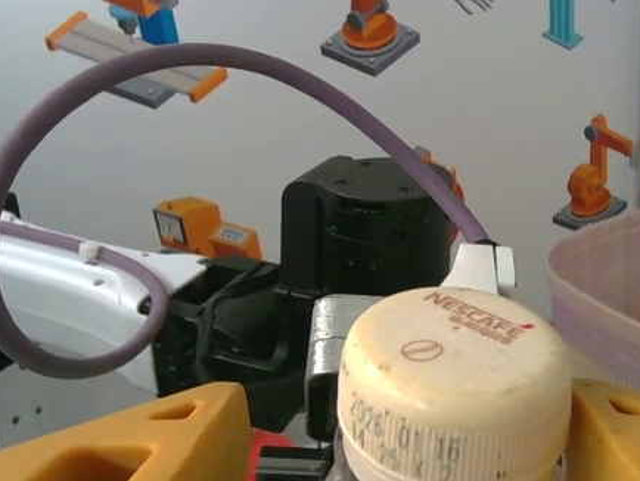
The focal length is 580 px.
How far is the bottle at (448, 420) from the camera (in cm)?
7.6
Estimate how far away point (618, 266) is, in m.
0.653
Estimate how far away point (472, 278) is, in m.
0.158
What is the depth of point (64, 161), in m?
0.663
